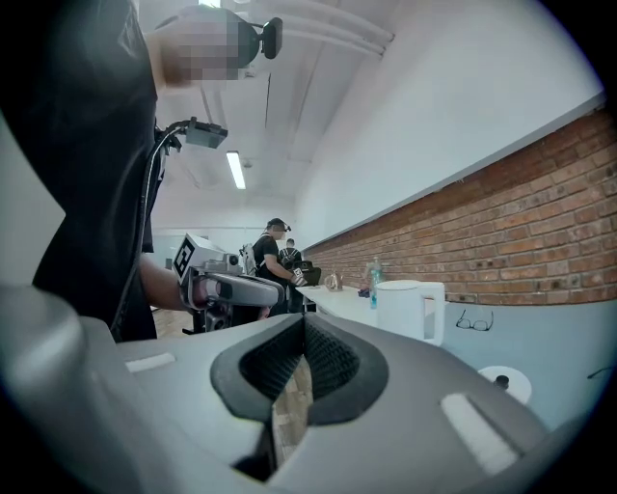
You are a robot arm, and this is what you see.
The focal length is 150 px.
**Question:** How far is pixel <239, 195> from where the picture was taken?
**Answer:** About 3.86 metres

**Question:** How far is pixel <402, 222> from where the picture was taken?
**Answer:** About 0.99 metres

**Question:** How far is pixel <254, 177> from where the picture was taken?
**Answer:** About 3.29 metres

**Question:** How far is pixel <346, 229> from where the picture was taken?
**Answer:** About 1.57 metres

**Question:** How far is pixel <375, 196> from where the picture was taken?
**Answer:** About 1.10 metres

